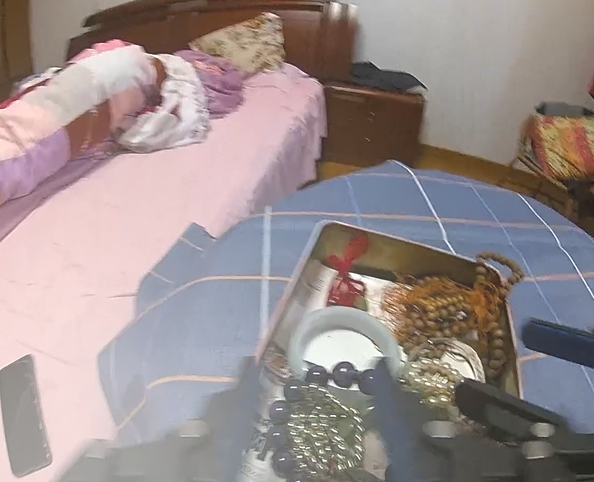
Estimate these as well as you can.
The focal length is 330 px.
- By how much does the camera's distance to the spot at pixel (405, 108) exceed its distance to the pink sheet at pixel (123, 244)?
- 102.2 cm
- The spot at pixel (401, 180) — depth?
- 39.1 cm
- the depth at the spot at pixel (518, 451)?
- 5.6 cm
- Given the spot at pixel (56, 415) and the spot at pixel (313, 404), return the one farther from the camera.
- the spot at pixel (56, 415)
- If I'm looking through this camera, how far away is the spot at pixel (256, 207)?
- 72.6 cm
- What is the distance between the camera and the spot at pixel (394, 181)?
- 38.8 cm
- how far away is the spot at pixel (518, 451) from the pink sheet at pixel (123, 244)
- 58.4 cm
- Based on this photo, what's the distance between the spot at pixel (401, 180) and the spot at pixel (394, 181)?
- 1.1 cm
